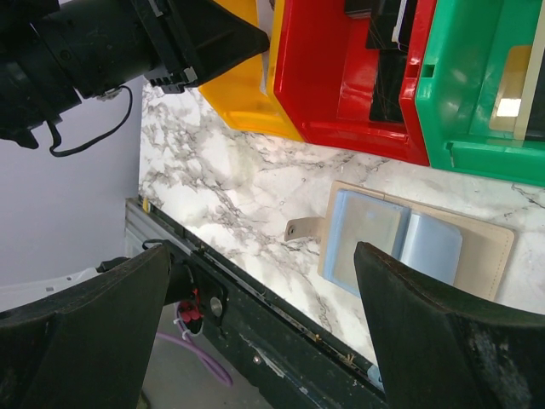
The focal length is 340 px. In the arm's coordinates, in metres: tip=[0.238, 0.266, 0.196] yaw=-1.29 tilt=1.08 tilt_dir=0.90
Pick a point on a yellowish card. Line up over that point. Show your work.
Yellowish card: pixel (511, 94)
Going straight down, the gripper lands at: (426, 218)
Gap right in the image: about 0.056 m
Gap up in the image: about 0.087 m
Image right, in the arm's axes = (cos(yaw), sin(yaw)) = (cos(-1.29), sin(-1.29)) = (0.277, -0.961)
Image up, in the arm's axes = (-sin(yaw), cos(yaw)) = (0.961, 0.277)
Move = gap right * image right + gap up * image up = 0.056 * (0.277, -0.961) + 0.087 * (0.961, 0.277) = (0.099, -0.030) m
Goal = tip + move = (0.238, 0.266) + (0.099, -0.030) = (0.337, 0.236) m
Distance to move = sqrt(0.099^2 + (-0.030)^2) = 0.103 m
Lined up to begin with (within 0.02 m)? 0.103 >= 0.02, so no
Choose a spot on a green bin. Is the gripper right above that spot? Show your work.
Green bin: pixel (477, 128)
Going straight down, the gripper lands at: (426, 218)
Gap right in the image: about 0.036 m
Gap up in the image: about 0.067 m
Image right, in the arm's axes = (cos(yaw), sin(yaw)) = (cos(-1.29), sin(-1.29)) = (0.277, -0.961)
Image up, in the arm's axes = (-sin(yaw), cos(yaw)) = (0.961, 0.277)
Move = gap right * image right + gap up * image up = 0.036 * (0.277, -0.961) + 0.067 * (0.961, 0.277) = (0.074, -0.016) m
Goal = tip + move = (0.238, 0.266) + (0.074, -0.016) = (0.312, 0.250) m
Distance to move = sqrt(0.074^2 + (-0.016)^2) = 0.076 m
Lined up (within 0.02 m)? 0.076 >= 0.02, so no
